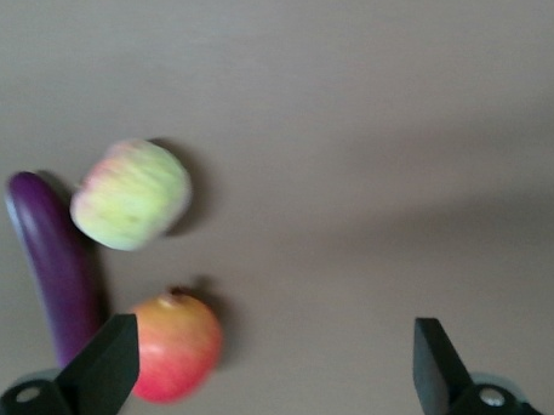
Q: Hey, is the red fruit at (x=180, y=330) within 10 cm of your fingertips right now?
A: No
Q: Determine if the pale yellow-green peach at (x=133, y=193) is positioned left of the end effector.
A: Yes
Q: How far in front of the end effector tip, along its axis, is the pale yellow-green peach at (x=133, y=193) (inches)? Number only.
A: 6.1
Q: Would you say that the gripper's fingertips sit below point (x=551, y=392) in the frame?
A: No
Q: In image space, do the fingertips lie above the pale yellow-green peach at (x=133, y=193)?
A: No
